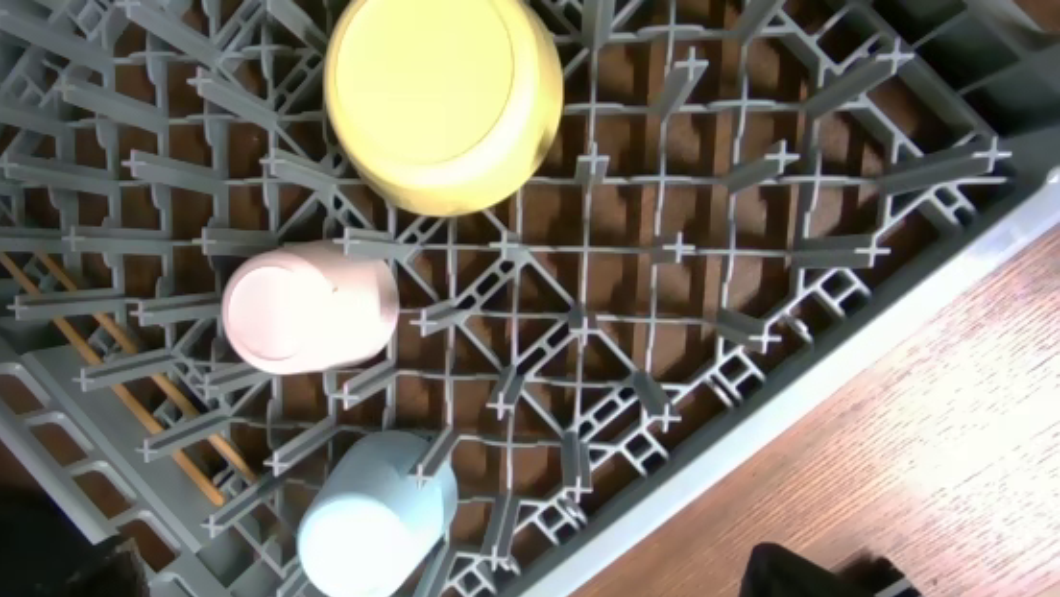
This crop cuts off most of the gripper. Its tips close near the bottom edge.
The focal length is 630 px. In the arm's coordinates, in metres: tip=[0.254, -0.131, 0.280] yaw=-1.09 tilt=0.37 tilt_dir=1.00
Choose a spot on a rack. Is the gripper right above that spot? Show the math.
Rack: pixel (698, 329)
Where the gripper would land: (532, 353)
Offset right in the image ≈ 0.092 m
Offset up in the image ≈ 0.016 m
Image right, in the arm's axes = (cos(yaw), sin(yaw)) = (cos(-1.09), sin(-1.09)) = (0.462, -0.887)
Image up, in the arm's axes = (-sin(yaw), cos(yaw)) = (0.887, 0.462)
Move = offset right · image right + offset up · image up = 0.092 · (0.462, -0.887) + 0.016 · (0.887, 0.462) = (0.057, -0.074) m
New position = tip + move = (0.254, -0.131) + (0.057, -0.074) = (0.311, -0.205) m
Distance to move = √(0.057² + (-0.074)²) = 0.093 m
Lined up (within 0.02 m)? 0.093 ≥ 0.02, so no
